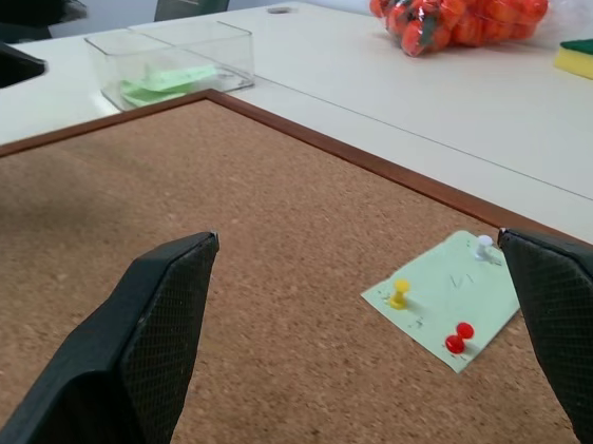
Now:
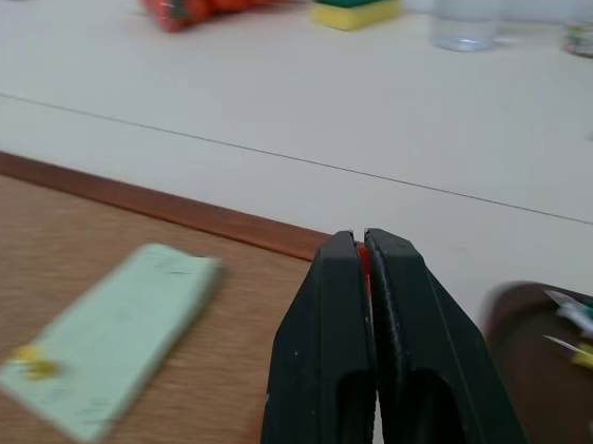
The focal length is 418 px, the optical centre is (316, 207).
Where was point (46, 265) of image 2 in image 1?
[375, 224]
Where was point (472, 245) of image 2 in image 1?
out of view
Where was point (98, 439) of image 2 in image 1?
[466, 370]
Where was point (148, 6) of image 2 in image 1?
[397, 32]
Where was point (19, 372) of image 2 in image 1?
[383, 299]
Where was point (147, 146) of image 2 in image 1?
[419, 149]
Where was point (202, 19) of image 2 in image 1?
[442, 49]
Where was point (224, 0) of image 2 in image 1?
[466, 34]
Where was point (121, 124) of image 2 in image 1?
[391, 127]
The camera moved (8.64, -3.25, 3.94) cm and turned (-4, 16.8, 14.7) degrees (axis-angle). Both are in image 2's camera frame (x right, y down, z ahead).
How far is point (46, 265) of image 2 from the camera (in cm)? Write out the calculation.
Same point in image 1: (375, 224)
Lens distortion: small
Corrected for the turn = (375, 224) rotated by (4, -16.8, -14.7) degrees = (251, 195)
Shift in x = 251 - 46 = 205 px
Pixels from centre = 251 - 316 = -65 px
Depth = (focal length * move right - pixels from centre * move ahead) / shift = (418 * 8.64 - (-65) * 3.94) / 205 = (3611.52 - (-256.1)) / 205 = 3867.62 / 205 = 18.9 cm
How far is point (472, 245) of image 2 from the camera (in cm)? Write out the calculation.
Same point in image 1: out of view, so can't triangulate
Depth by eye: about 20.5 cm
